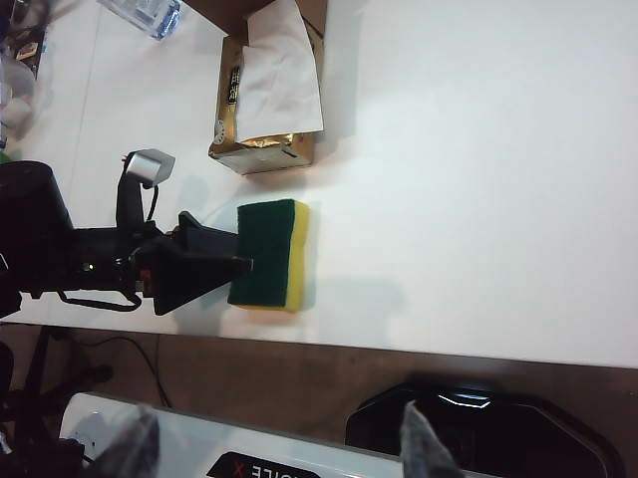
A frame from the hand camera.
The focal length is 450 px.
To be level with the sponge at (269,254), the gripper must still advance 29.3 cm.
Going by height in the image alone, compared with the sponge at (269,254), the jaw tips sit lower.
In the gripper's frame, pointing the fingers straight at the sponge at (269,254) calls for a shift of 4.9 cm left and 15.6 cm down.
